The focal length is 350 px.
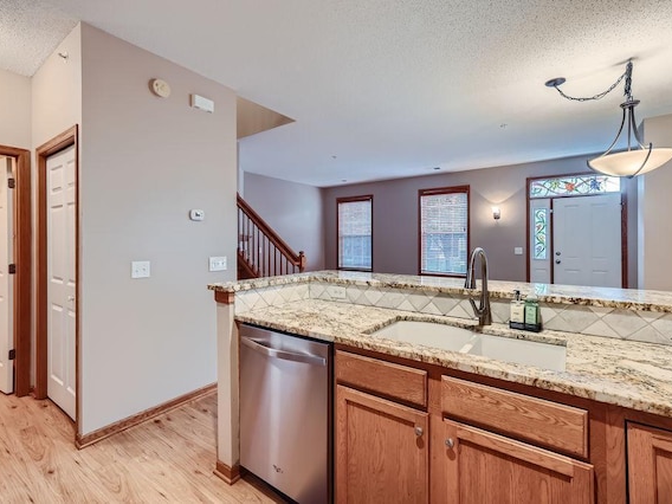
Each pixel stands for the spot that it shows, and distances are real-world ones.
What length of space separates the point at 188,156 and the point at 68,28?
1.04 m

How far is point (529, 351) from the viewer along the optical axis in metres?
1.52

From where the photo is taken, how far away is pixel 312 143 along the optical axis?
15.8 feet

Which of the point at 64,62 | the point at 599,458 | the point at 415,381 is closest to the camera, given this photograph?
the point at 599,458

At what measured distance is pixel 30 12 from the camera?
85.1 inches

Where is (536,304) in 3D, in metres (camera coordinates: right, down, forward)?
(0.90, 0.24, 1.58)

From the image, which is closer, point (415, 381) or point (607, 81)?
point (415, 381)

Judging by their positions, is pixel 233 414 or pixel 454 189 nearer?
pixel 233 414

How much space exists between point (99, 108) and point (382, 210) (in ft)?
19.8

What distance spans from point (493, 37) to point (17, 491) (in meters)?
3.89

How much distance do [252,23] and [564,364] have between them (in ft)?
8.14

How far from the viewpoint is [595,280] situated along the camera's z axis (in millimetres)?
5548

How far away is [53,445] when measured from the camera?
227cm

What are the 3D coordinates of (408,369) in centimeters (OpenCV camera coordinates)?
(27, 44, 131)

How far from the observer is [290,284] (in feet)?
7.31

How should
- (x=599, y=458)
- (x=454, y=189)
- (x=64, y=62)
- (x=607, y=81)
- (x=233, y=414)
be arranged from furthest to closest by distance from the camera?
(x=454, y=189) → (x=607, y=81) → (x=64, y=62) → (x=233, y=414) → (x=599, y=458)

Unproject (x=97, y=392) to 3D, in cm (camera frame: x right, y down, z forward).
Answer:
(-156, 92, 232)

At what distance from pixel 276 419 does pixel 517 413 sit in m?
1.12

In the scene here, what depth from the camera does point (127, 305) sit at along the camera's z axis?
2460 mm

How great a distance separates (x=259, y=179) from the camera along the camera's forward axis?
22.4 feet

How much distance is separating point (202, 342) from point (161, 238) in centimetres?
94

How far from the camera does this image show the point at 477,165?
6227mm

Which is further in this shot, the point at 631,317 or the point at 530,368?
the point at 631,317
